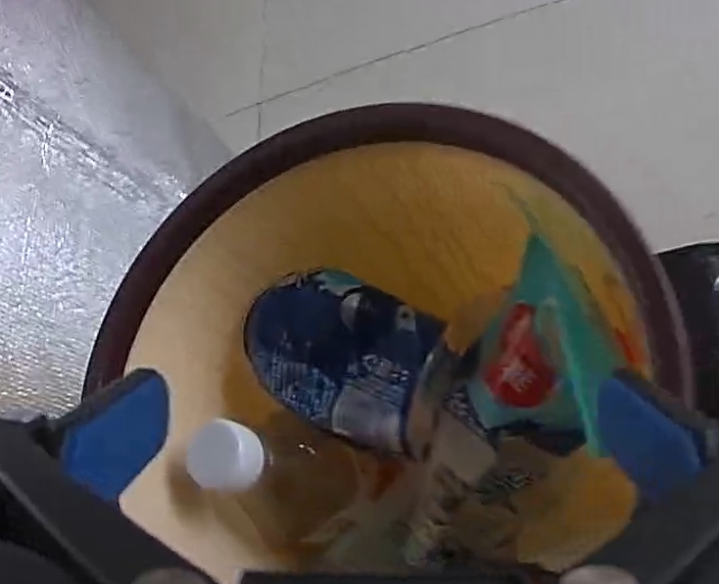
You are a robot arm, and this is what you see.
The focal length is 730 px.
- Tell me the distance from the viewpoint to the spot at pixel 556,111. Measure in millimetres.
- 873 millimetres
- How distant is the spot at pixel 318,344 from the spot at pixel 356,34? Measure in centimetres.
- 83.0 centimetres
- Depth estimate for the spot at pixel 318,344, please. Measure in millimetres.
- 349 millimetres
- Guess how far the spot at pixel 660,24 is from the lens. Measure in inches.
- 33.6 inches
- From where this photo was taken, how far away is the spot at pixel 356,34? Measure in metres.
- 1.068 metres
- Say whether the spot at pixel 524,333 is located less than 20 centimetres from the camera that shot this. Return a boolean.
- False
